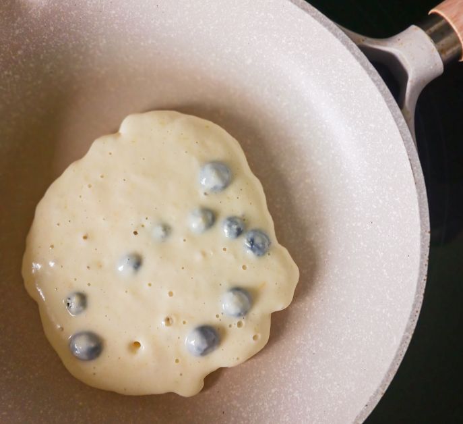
I'm curious how wide the blueberry near (85, 346) is. Measure in m.
0.014 metres.
Can you tell how far the blueberry near (85, 346) is from the camera, in m?
0.269 metres.
